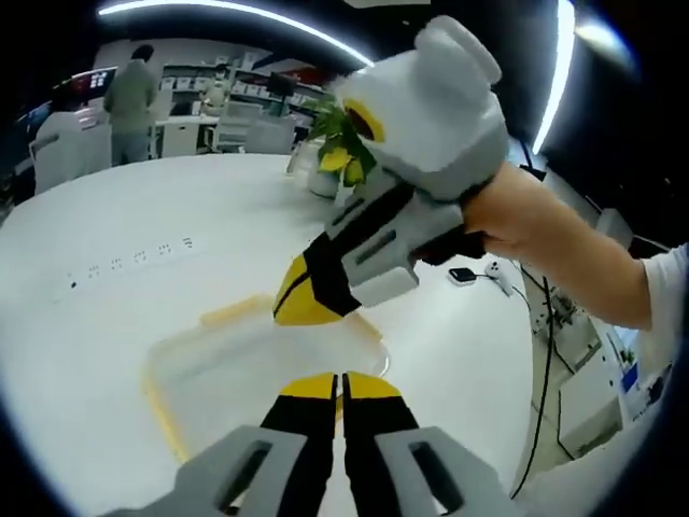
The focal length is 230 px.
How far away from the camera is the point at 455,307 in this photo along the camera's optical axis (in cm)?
40.6

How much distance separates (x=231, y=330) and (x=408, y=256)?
0.205m

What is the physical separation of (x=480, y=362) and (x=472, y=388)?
65 mm

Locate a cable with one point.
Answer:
(547,371)

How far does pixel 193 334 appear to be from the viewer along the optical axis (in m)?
0.197

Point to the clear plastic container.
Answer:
[233, 372]

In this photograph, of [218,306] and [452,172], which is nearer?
[452,172]

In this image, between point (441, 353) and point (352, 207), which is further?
point (441, 353)

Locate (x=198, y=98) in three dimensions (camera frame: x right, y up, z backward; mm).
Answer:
(-2919, 3452, -2981)

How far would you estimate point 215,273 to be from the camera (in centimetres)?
27.7

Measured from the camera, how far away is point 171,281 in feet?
0.766

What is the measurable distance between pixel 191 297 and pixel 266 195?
1.199 ft

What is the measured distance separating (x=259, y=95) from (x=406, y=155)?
613.5 cm

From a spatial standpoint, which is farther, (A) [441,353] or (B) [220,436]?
(A) [441,353]

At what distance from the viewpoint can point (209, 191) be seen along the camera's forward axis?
1.505 feet

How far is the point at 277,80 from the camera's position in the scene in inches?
112.57

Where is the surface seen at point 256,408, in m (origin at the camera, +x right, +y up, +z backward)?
(-0.076, -0.128, -0.166)

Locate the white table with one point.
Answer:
(86, 335)

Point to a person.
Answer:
(129, 97)

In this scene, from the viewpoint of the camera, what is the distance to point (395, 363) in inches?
10.22

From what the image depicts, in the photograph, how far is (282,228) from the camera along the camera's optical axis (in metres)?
0.422
